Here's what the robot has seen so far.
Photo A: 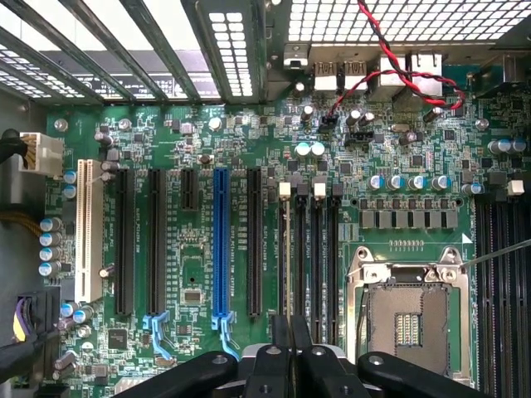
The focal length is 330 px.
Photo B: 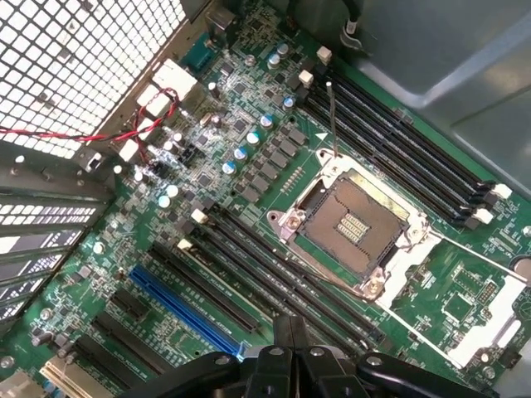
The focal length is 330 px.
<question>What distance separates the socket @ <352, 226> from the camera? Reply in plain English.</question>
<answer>From the lens, the socket @ <352, 226> is about 227 mm away.</answer>
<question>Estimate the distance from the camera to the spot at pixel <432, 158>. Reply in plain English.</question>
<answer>From where the picture was taken, the spot at pixel <432, 158> is about 229 mm away.</answer>
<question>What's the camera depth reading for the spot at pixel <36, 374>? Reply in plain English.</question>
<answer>From where the picture was taken, the spot at pixel <36, 374> is about 226 mm away.</answer>
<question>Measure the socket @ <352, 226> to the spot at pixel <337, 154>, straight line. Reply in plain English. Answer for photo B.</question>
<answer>As the crow flies, the socket @ <352, 226> to the spot at pixel <337, 154> is 51 mm.</answer>
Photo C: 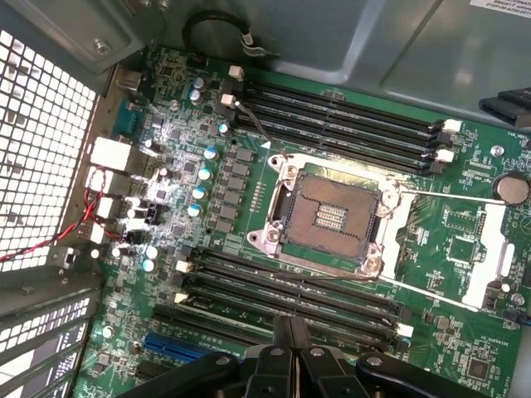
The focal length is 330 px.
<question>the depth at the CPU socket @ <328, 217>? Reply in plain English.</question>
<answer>The distance from the camera to the CPU socket @ <328, 217> is 228 mm.</answer>
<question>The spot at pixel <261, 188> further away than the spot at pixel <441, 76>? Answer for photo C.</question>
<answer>yes</answer>
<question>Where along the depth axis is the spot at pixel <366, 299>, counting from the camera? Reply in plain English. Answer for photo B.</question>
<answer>The z-distance from the camera to the spot at pixel <366, 299> is 219 mm.</answer>
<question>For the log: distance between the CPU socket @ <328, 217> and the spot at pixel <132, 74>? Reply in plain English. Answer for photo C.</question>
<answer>A straight line from the CPU socket @ <328, 217> to the spot at pixel <132, 74> would be 165 mm long.</answer>
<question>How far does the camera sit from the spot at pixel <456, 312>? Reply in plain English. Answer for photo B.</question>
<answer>The spot at pixel <456, 312> has a depth from the camera of 225 mm.</answer>
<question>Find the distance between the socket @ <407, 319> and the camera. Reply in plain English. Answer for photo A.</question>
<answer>As far as I can tell, the socket @ <407, 319> is 203 mm from the camera.</answer>
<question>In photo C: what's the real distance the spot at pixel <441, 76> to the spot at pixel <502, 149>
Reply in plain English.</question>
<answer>The 3D distance between the spot at pixel <441, 76> and the spot at pixel <502, 149> comes to 79 mm.</answer>
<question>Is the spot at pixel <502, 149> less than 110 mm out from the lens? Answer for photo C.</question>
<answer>no</answer>
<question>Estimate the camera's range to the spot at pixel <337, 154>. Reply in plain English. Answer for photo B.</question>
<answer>The range from the camera to the spot at pixel <337, 154> is 226 mm.</answer>
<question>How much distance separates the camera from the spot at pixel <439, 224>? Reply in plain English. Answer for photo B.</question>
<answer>Relative to the camera, the spot at pixel <439, 224> sits at a depth of 227 mm.</answer>
